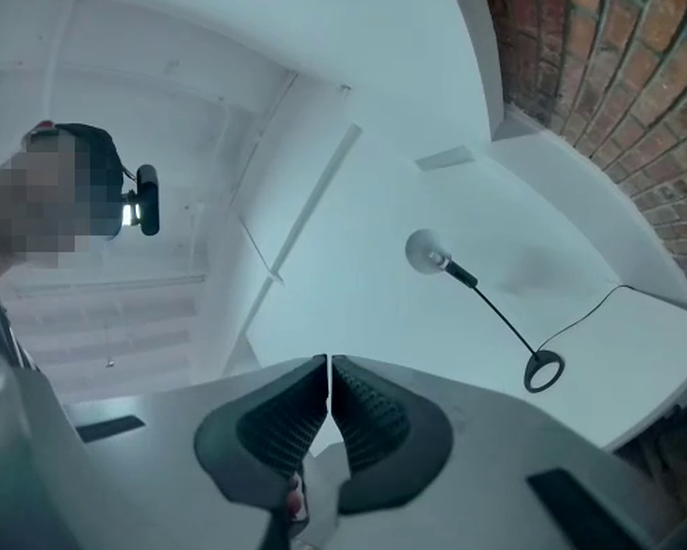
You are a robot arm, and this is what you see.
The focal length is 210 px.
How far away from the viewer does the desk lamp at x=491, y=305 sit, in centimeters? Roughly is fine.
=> 70cm
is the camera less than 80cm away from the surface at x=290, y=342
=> no
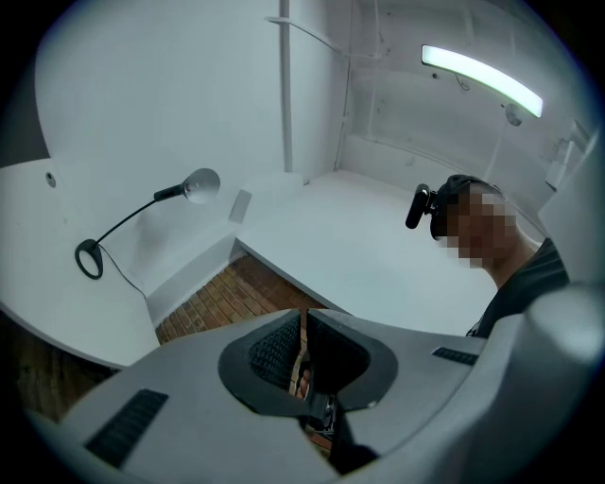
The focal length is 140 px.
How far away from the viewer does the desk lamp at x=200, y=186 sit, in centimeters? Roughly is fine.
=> 47cm
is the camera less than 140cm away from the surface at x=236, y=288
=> yes
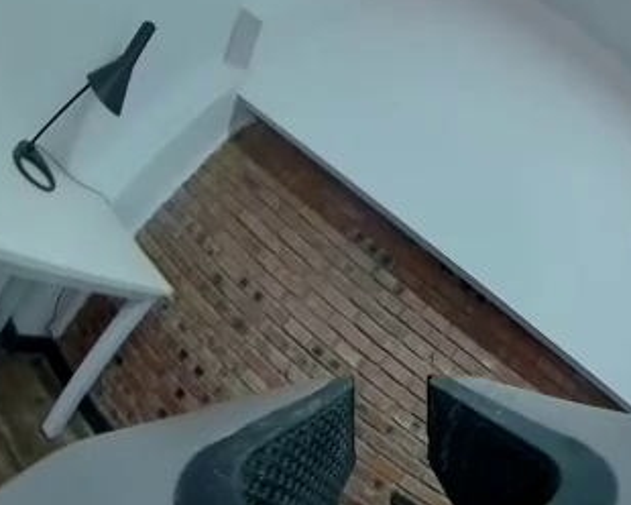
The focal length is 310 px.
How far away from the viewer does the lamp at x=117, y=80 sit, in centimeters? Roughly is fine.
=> 67cm
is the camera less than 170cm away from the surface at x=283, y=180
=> yes
